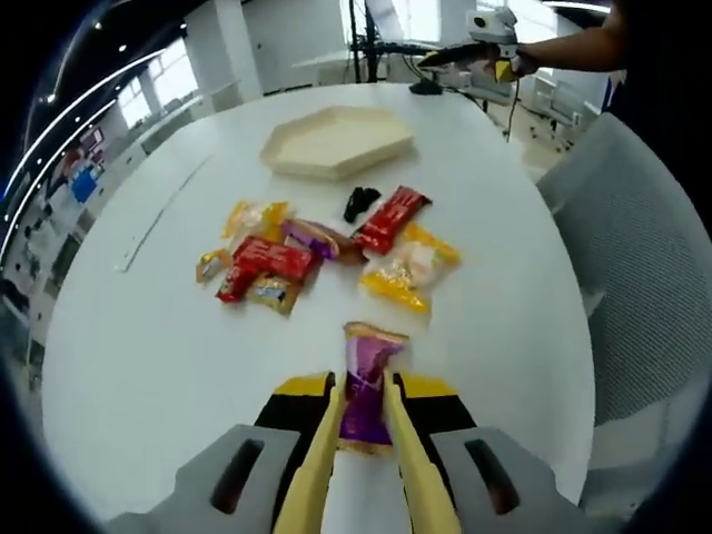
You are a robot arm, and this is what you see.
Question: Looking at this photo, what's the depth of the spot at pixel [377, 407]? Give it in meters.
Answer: Close to 0.115 m.

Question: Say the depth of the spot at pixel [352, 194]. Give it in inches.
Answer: It's about 9.5 in away.

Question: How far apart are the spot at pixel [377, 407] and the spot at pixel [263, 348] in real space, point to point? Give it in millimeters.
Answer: About 94 mm.

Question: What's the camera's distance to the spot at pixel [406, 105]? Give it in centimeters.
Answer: Roughly 41.3 cm from the viewpoint.

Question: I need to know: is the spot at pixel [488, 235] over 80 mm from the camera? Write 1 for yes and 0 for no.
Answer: 1

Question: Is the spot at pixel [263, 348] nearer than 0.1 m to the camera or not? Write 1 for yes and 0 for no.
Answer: 0

